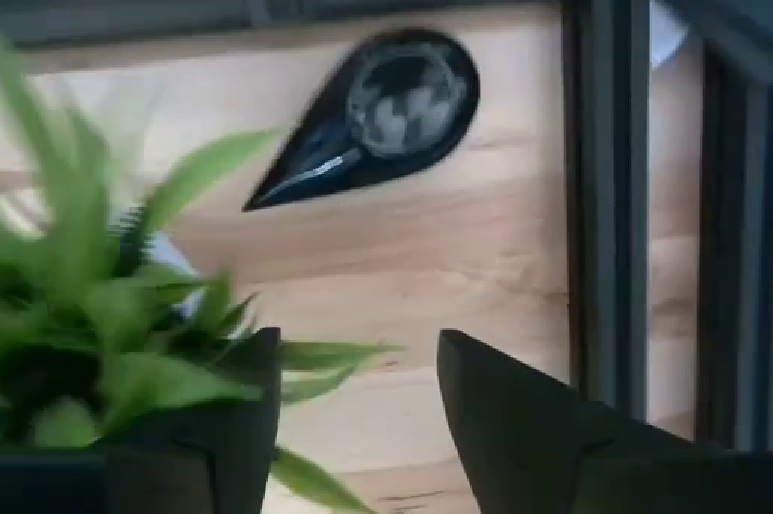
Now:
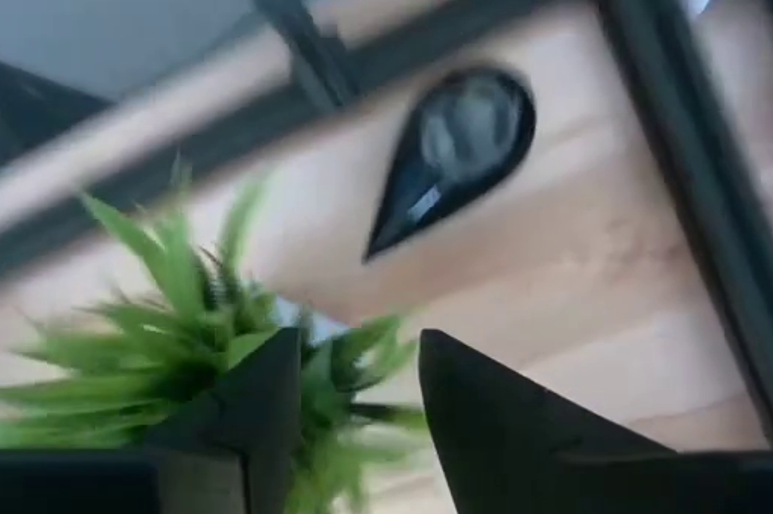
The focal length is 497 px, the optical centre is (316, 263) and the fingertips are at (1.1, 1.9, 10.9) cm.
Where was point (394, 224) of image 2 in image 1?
[291, 181]
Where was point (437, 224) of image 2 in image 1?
[337, 195]
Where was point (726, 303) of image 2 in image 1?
[584, 358]
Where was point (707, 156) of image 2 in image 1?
[614, 211]
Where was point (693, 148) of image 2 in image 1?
[608, 197]
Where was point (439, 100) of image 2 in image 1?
[383, 58]
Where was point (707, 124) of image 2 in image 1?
[629, 179]
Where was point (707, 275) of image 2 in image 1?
[575, 329]
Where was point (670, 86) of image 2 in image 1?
[607, 127]
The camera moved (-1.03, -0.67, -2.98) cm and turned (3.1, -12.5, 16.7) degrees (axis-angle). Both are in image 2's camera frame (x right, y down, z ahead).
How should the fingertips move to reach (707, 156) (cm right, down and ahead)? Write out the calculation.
Same point in image 1: (614, 211)
Lens distortion: small
Without the rotation = (614, 211) rotated by (-3.1, 12.5, -16.7) degrees = (750, 117)
Parallax in x = 750 - 707 = 43 px
Pixels from centre = 750 - 316 = 434 px
Depth = (focal length * move right - pixels from centre * move ahead) / parallax = (497 * (-1.03) - 434 * (-2.98)) / 43 = (-511.91 - (-1293.32)) / 43 = 781.41 / 43 = 18.2 cm
Right of the camera: about 14.5 cm
Down from the camera: about -4.0 cm
From the fingertips = (right, down, depth) - fingertips = (14.5, -4.0, 18.2) - (1.1, 1.9, 10.9) = (13.4, -5.9, 7.3) cm
Between the fingers? no
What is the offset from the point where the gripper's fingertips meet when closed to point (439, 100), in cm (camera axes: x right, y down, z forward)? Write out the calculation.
Same point in image 1: (383, 58)
Lens distortion: small
Without the rotation = (383, 58) rotated by (-3.1, 12.5, -16.7) degrees = (433, 54)
Parallax in y = 54 - 100 = -46 px
Pixels from centre = 54 - 263 = -209 px
Depth = (focal length * move down - pixels from centre * move ahead) / parallax = (497 * (-0.67) - (-209) * (-2.98)) / (-46) = (-332.99 - 622.82) / (-46) = -955.81 / (-46) = 20.8 cm
Right of the camera = (x - centre x) * depth / focal length = (439 - 316) * 20.8 / 497 = 5.1 cm
Down from the camera = (y - centre y) * depth / focal length = (100 - 263) * 20.8 / 497 = -6.8 cm
From the fingertips = (right, down, depth) - fingertips = (5.1, -6.8, 20.8) - (1.1, 1.9, 10.9) = (4.0, -8.7, 9.9) cm
Between the fingers? no
